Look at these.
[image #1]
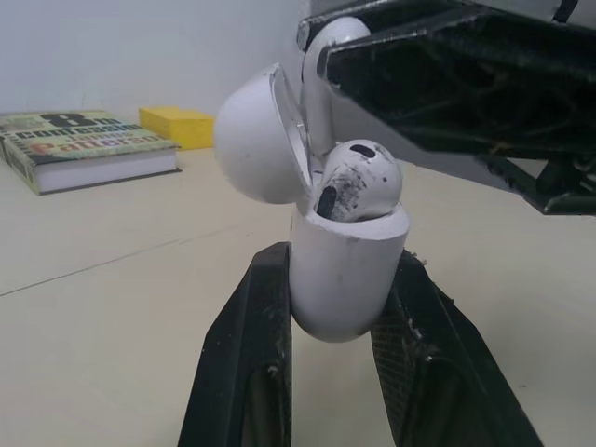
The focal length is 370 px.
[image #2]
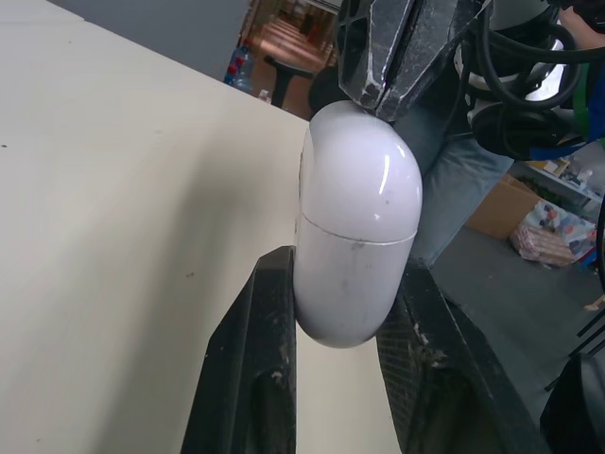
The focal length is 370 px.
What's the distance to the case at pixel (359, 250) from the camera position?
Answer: 6.1cm.
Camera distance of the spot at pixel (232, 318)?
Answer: 6.5cm.
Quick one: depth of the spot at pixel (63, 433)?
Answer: 12.0cm.
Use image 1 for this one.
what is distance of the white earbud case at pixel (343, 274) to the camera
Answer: 6.2cm.
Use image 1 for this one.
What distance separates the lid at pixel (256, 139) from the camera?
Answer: 5.8cm.
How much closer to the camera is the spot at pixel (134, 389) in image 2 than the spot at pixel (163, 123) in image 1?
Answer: 39.0cm.
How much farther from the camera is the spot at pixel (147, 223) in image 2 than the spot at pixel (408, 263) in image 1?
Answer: 14.4cm.
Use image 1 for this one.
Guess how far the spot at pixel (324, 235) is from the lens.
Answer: 6.0cm.
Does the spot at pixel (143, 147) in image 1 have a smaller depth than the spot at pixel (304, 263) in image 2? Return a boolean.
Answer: False
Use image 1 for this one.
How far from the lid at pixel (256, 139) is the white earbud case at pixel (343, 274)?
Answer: 2.6cm.
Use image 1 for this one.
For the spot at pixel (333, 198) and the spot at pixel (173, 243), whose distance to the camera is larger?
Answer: The spot at pixel (173, 243).
